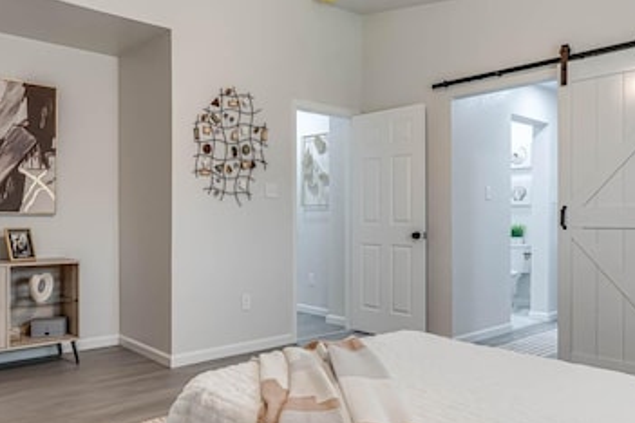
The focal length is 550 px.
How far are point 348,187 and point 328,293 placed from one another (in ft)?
4.30

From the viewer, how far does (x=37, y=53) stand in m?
4.05

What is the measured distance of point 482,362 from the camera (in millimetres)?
2297

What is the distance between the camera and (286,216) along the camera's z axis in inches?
185

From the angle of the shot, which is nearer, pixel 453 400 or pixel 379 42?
pixel 453 400

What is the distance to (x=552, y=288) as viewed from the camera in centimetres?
641

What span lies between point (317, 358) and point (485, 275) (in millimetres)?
3522

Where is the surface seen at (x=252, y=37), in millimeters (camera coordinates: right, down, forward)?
(-542, -1406, 4449)

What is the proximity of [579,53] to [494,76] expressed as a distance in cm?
59

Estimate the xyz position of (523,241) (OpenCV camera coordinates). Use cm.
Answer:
(248, 37, 709)

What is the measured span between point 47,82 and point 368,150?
9.21 ft

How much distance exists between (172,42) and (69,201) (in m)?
1.50

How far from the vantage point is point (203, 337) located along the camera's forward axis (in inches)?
161

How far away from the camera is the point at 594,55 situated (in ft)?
13.3

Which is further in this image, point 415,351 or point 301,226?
point 301,226

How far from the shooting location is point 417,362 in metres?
2.26

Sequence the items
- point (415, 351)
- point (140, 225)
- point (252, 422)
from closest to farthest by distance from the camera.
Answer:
point (252, 422), point (415, 351), point (140, 225)

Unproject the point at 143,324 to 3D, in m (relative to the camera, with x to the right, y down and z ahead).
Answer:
(-1.37, 0.89, 4.19)

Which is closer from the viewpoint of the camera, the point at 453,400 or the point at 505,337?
the point at 453,400

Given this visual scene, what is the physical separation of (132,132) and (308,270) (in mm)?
2750

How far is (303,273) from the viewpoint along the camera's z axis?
640 centimetres

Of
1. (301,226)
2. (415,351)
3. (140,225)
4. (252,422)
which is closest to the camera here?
(252,422)

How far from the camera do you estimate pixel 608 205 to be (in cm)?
400
